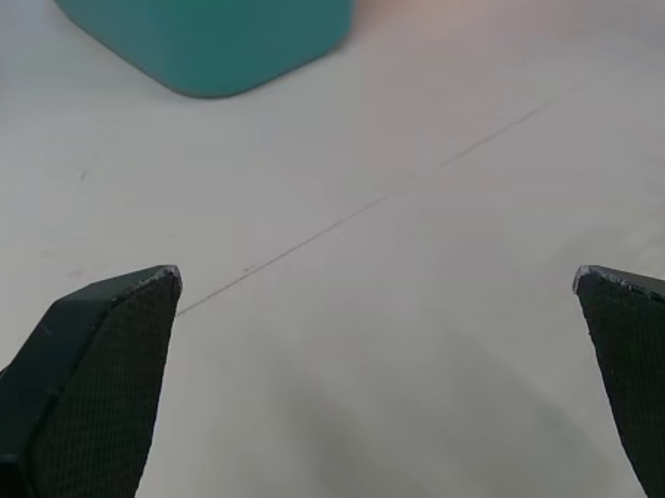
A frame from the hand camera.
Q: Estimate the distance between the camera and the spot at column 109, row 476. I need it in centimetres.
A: I'd estimate 7.0 cm.
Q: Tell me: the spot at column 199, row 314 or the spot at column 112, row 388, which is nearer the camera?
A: the spot at column 112, row 388
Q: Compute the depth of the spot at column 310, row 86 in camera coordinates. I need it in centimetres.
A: About 37.6 cm.
